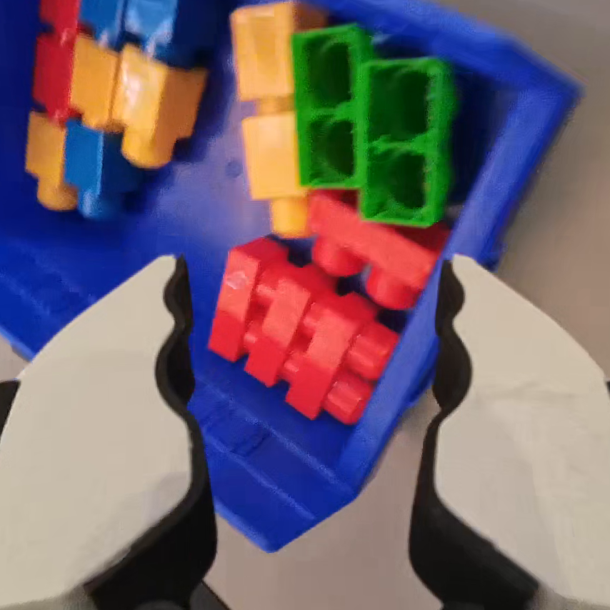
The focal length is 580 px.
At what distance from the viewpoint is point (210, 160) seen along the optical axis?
0.33 meters

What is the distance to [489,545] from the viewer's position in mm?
66

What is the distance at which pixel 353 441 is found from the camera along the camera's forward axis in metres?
0.27

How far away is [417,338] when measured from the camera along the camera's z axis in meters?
0.24

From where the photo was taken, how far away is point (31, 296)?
328 millimetres

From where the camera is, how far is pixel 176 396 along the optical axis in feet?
0.31
